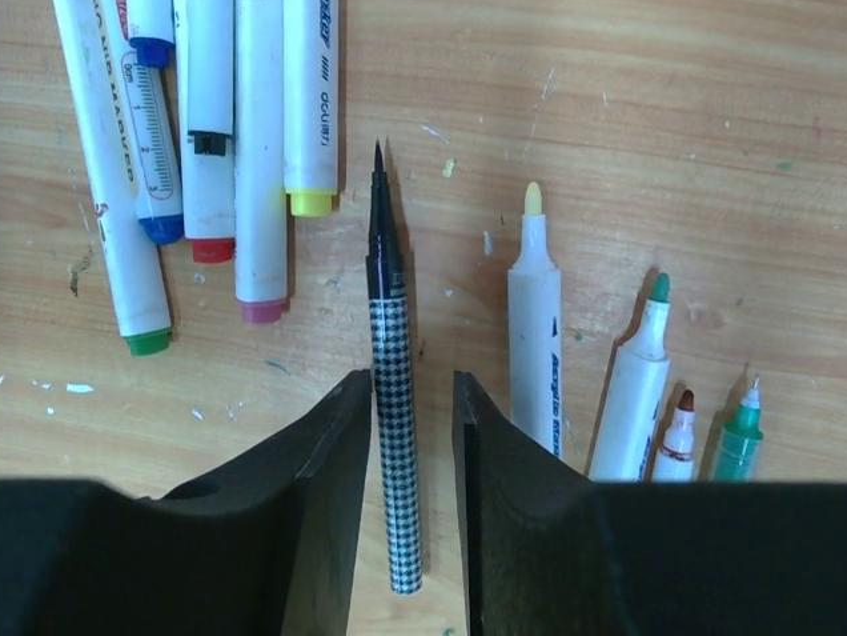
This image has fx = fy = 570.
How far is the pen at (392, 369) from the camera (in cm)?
15.4
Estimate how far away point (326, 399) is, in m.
0.122
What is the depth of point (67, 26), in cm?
13.7
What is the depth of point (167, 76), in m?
0.143
